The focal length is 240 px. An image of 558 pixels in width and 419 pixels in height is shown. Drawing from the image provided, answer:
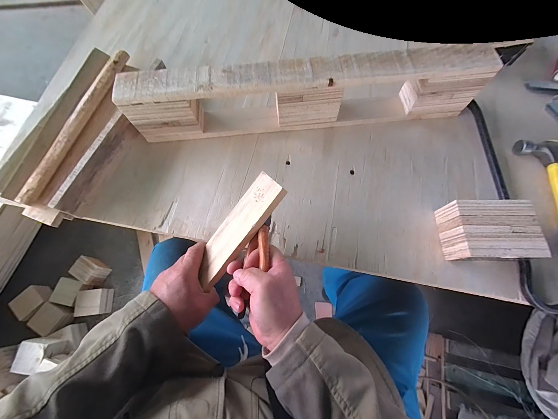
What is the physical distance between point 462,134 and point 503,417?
867 mm

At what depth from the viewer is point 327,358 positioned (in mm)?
259

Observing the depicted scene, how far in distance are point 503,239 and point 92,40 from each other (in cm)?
101.5

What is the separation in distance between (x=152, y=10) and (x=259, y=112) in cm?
49.6

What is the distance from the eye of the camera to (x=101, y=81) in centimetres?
49.8

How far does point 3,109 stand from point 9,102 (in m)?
0.045

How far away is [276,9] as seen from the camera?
25.97 inches

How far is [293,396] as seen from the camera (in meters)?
0.260

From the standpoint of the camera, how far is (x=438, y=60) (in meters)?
0.411

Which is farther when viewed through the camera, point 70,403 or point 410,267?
point 410,267

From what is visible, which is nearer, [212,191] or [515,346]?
[212,191]

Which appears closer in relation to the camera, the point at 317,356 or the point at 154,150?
the point at 317,356

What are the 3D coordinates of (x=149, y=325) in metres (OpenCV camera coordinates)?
(-0.162, 0.145, 0.298)

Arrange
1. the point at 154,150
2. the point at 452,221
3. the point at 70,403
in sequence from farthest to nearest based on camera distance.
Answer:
the point at 154,150 > the point at 452,221 > the point at 70,403

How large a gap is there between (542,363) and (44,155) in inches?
52.90

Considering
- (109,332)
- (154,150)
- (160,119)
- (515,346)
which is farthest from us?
(515,346)

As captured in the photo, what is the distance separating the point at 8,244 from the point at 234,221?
3.727 feet

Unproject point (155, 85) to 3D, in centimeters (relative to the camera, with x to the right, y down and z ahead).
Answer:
(-21.2, -21.2, 40.8)

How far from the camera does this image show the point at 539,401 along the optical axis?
660 mm

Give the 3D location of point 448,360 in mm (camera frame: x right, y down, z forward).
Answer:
(561, 501, 788)

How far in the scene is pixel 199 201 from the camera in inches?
18.02

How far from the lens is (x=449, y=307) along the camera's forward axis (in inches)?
38.42

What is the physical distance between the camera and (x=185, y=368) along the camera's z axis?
0.350 metres
